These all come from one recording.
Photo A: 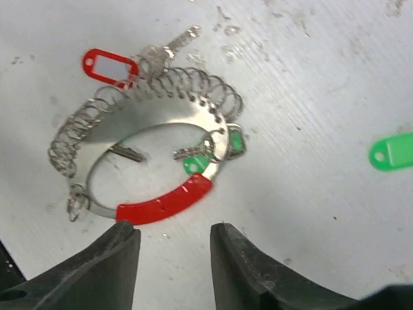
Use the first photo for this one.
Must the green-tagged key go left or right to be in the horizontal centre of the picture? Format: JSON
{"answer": "left"}

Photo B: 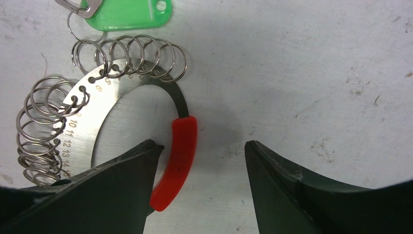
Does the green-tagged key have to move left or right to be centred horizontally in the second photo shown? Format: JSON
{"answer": "right"}

